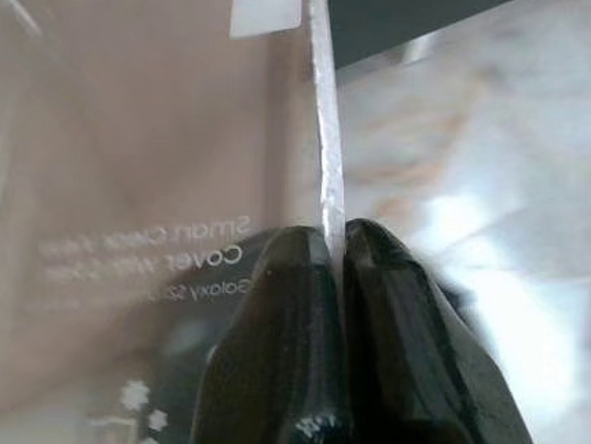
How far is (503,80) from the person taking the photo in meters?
0.953

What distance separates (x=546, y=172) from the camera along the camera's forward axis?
0.892 m

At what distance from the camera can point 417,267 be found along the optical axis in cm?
7.5

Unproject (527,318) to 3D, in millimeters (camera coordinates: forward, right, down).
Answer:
(813, 334, 139)

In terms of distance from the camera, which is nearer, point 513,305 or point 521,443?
point 521,443

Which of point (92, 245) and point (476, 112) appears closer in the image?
point (92, 245)

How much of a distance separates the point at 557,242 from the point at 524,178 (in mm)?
112

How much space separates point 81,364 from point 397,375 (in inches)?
3.81

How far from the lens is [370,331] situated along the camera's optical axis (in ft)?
0.225

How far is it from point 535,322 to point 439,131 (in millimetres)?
326

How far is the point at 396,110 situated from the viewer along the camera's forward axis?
0.913 m

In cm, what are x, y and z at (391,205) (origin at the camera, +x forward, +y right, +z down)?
(84.9, 14.4, -2.5)

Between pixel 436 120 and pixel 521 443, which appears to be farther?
pixel 436 120

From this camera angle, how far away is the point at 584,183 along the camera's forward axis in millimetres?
891

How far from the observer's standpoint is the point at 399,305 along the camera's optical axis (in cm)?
6.7

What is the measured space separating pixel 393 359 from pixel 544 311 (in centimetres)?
84.1

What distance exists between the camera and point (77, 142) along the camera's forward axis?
0.492ft
